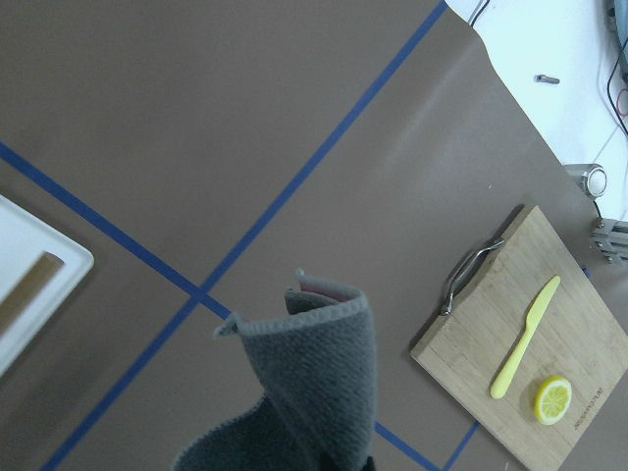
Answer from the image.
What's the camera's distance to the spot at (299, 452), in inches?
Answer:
The depth is 6.4 inches.
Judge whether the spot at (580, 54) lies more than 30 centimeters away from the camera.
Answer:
yes
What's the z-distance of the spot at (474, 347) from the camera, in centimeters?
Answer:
The depth is 54.9 centimeters.
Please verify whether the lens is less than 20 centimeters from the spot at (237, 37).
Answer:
no
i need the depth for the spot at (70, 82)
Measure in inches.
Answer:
14.3 inches, roughly.
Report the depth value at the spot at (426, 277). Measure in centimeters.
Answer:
52.6 centimeters, roughly.
